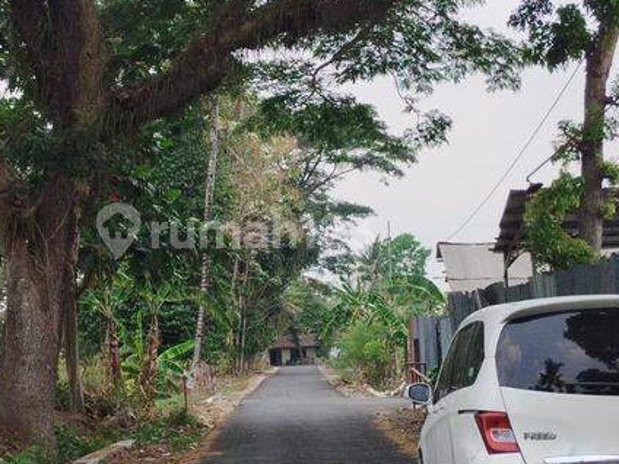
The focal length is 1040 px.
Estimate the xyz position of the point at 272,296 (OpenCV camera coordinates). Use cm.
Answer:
(-206, 358, 5707)

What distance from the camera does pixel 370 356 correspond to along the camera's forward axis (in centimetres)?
3795

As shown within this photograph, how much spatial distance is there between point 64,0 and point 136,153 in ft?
7.66

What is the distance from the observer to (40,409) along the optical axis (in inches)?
527

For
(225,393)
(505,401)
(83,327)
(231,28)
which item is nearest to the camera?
(505,401)

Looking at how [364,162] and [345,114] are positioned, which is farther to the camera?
[364,162]

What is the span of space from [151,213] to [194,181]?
17898 mm

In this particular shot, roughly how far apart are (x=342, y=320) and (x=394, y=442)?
1390 inches

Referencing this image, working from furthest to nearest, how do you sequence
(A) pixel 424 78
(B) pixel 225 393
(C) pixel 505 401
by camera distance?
(B) pixel 225 393
(A) pixel 424 78
(C) pixel 505 401

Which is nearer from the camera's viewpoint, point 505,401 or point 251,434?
point 505,401

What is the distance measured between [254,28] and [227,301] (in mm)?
18424

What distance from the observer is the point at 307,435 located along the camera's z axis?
59.5ft

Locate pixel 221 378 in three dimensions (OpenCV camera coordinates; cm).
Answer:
(-401, 666, 4681)

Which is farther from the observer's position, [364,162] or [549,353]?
[364,162]

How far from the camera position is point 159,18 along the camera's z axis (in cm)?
1770

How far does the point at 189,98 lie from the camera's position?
45.2 feet

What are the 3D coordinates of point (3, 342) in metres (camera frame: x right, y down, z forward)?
(-4.11, 1.48, 13.67)

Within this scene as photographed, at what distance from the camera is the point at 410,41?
1634 centimetres

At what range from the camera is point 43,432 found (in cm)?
1333

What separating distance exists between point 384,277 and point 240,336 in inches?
326

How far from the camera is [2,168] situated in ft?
45.2

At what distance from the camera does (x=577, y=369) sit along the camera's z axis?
5909mm

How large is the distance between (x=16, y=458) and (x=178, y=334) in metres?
25.7
